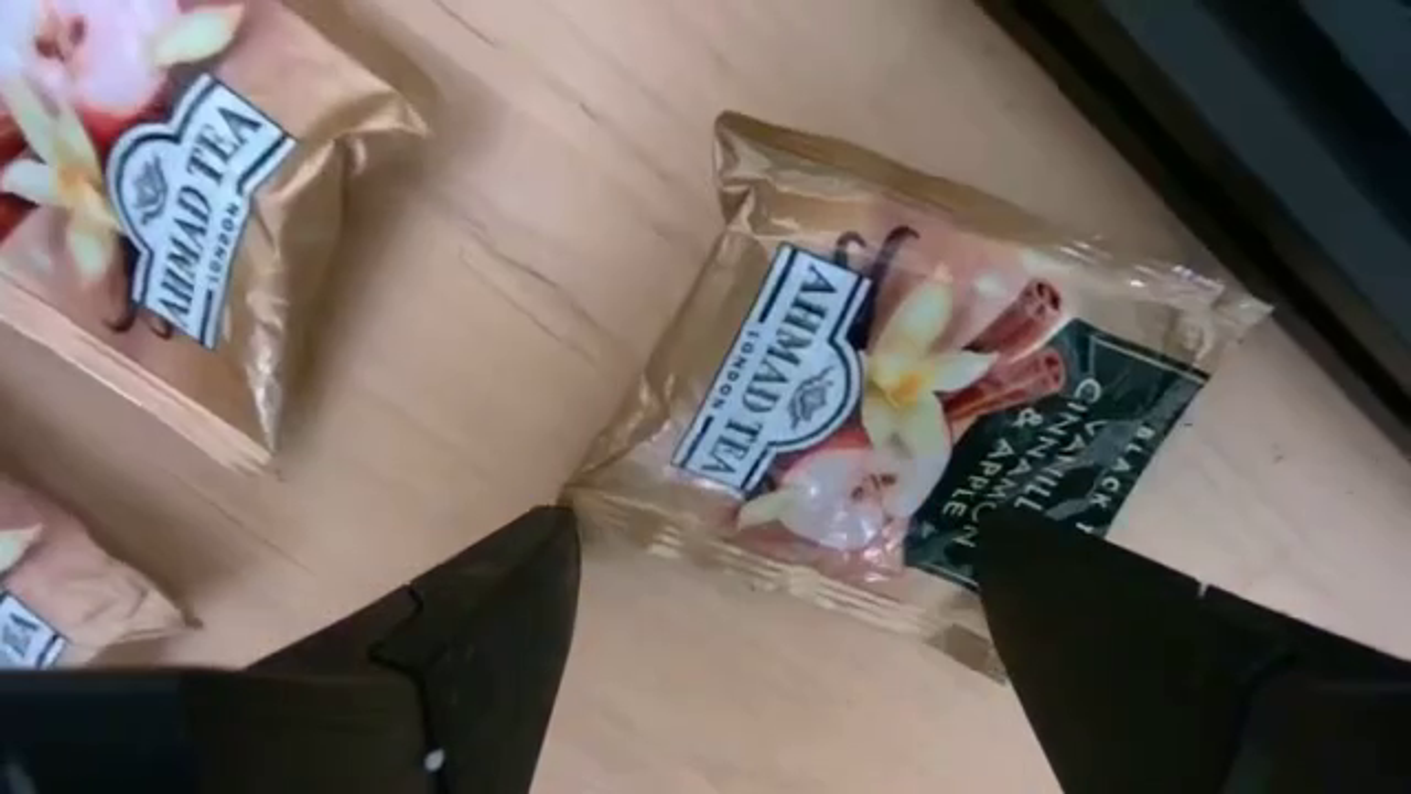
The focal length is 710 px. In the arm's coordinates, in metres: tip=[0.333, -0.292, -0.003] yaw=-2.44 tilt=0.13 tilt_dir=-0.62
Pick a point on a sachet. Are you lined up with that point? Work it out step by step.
Sachet: pixel (905, 420)
Going straight down, the gripper lands at: (777, 523)
Error right in the picture ~ 0.014 m
Error up in the picture ~ 0.022 m
Picture right, in the arm's axes = (cos(yaw), sin(yaw)) = (cos(-2.44), sin(-2.44)) = (-0.764, -0.645)
Picture up, in the arm's axes = (-sin(yaw), cos(yaw)) = (0.645, -0.764)
Move = error right * picture right + error up * picture up = 0.014 * (-0.764, -0.645) + 0.022 * (0.645, -0.764) = (0.003, -0.026) m
Target = tip + move = (0.333, -0.292) + (0.003, -0.026) = (0.336, -0.318) m
Length of the move = sqrt(0.003**2 + (-0.026)**2) = 0.026 m
Lined up (within 0.02 m)? 0.026 >= 0.02, so no
